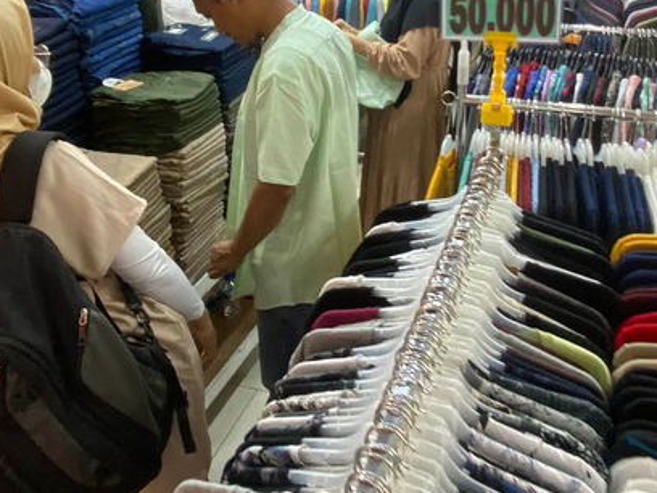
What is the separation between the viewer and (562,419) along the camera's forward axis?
3.54 feet

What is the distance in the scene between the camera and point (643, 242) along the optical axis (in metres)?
1.44

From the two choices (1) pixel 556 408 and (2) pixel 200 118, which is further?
(2) pixel 200 118

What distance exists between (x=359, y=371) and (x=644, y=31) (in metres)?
2.06

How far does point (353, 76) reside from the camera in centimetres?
206

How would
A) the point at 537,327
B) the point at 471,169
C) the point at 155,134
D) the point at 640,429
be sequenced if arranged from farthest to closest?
1. the point at 155,134
2. the point at 471,169
3. the point at 537,327
4. the point at 640,429

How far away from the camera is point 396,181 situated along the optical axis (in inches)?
114

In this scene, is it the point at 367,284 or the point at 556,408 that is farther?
the point at 367,284

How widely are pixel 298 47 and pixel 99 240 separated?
67cm

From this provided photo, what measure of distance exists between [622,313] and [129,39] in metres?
2.31

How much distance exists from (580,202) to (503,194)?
293 mm

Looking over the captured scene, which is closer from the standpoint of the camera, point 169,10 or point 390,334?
point 390,334

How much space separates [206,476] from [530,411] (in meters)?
1.50

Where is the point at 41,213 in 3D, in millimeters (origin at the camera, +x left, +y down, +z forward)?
(577, -79, 1562)

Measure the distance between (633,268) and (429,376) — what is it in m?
0.55

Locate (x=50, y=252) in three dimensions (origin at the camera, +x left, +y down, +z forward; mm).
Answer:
(511, -1, 1445)

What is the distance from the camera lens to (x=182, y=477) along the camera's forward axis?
2.01 metres

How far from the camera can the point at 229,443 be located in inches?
109

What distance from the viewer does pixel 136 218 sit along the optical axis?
1649 millimetres

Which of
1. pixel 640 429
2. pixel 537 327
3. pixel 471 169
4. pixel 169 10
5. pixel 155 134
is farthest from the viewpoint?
pixel 169 10

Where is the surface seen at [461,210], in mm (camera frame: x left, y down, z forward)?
(-254, -75, 1399)

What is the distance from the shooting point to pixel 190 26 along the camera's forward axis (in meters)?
3.31

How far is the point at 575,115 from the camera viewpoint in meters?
1.90
